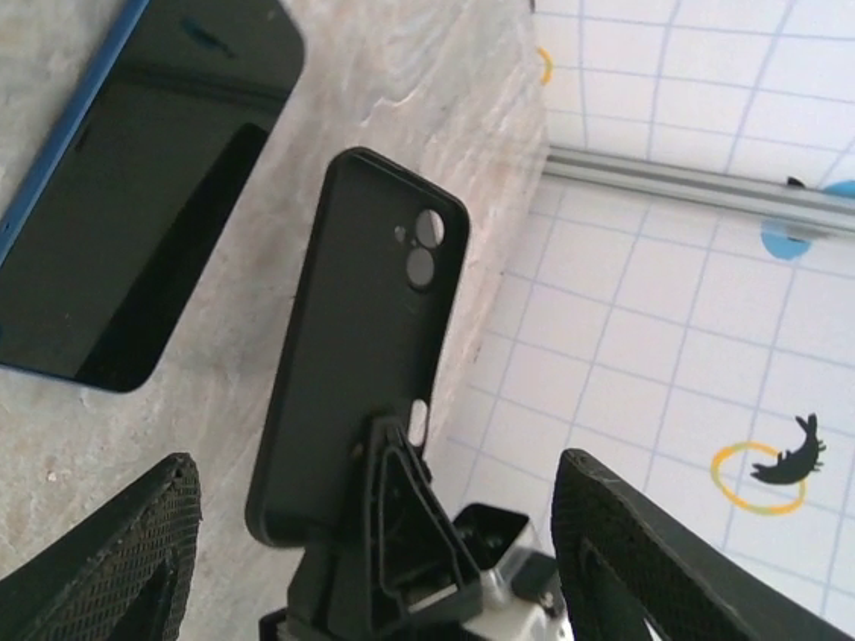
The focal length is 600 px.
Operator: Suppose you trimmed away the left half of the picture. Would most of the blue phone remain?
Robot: no
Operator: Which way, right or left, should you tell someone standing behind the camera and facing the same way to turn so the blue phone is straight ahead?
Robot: left
